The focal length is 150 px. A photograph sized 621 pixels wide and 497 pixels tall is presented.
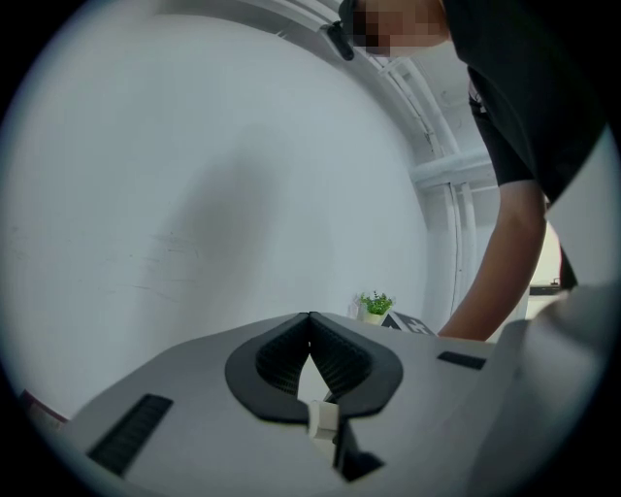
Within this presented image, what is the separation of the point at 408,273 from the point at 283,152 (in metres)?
1.202

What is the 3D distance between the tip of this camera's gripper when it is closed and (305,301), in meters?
0.449

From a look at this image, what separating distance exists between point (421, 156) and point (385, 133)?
82.1 centimetres

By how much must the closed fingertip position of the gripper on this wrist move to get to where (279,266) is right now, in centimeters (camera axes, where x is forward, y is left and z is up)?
(37.3, 10.8, -1.1)

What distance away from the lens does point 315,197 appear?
1.895 feet

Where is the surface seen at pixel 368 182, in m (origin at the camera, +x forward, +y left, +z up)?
(0.793, -0.345, 0.387)

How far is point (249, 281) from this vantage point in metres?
0.423

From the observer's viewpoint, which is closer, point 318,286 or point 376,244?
point 318,286

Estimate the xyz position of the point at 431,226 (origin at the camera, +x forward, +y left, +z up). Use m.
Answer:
(1.419, -1.417, 0.241)

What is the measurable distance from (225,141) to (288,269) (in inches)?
19.25

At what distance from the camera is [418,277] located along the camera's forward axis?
3.977 feet

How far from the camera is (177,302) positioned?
29.7cm

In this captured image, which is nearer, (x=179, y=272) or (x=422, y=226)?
(x=179, y=272)

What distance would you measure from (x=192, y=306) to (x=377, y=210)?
0.973 metres

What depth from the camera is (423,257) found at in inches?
51.47

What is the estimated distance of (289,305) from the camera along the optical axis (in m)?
0.495

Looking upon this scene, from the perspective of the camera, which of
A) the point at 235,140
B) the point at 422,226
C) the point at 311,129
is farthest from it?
the point at 422,226

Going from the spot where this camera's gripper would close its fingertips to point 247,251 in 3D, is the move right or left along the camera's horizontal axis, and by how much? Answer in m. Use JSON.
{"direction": "left", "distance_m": 0.196}

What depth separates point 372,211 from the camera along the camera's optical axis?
79.2 cm

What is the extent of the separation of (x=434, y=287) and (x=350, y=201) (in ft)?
4.919

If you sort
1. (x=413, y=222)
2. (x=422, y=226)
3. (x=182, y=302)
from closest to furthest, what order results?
(x=182, y=302) < (x=413, y=222) < (x=422, y=226)

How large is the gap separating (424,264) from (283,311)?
155.9 cm

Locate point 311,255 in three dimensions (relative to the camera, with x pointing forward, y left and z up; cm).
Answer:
(55.8, -0.8, -3.3)

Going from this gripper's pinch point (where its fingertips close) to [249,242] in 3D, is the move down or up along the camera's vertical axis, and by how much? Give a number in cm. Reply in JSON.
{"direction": "up", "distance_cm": 6.9}

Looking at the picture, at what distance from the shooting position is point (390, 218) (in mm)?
912

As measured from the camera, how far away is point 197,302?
12.99 inches

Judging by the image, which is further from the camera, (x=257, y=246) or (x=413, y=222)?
(x=413, y=222)
